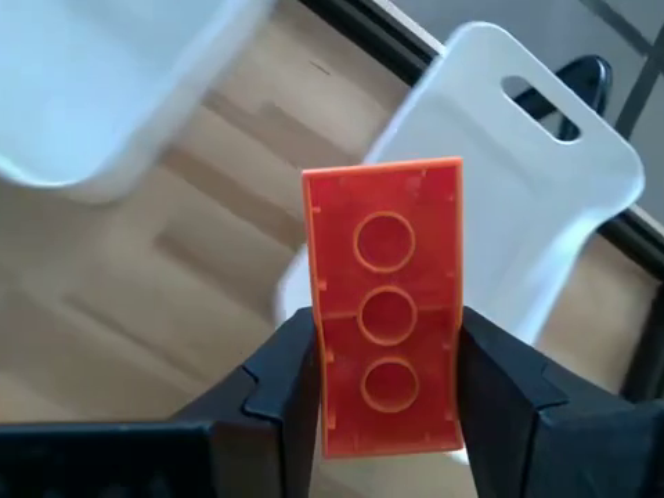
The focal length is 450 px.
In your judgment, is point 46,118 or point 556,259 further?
point 556,259

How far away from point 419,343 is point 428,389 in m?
0.01

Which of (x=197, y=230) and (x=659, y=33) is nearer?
(x=197, y=230)

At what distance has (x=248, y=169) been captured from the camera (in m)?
0.27

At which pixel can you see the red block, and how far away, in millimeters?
[388,321], 92 millimeters

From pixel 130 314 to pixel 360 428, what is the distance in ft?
0.62

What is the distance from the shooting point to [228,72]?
10.87 inches

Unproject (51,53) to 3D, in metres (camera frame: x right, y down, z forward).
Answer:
(-0.154, -0.108, 0.248)

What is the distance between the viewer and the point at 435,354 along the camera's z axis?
9.3 cm

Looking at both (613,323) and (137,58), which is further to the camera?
(613,323)

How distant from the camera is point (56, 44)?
0.25 meters

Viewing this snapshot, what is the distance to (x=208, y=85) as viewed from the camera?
0.27m

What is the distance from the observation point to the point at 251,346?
0.26 meters

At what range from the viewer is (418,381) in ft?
0.31

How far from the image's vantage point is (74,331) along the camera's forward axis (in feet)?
0.78

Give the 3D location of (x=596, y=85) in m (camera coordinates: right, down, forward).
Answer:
(0.181, -0.112, 0.301)

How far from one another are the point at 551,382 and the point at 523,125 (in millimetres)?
247

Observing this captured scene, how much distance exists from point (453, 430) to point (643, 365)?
1.039ft
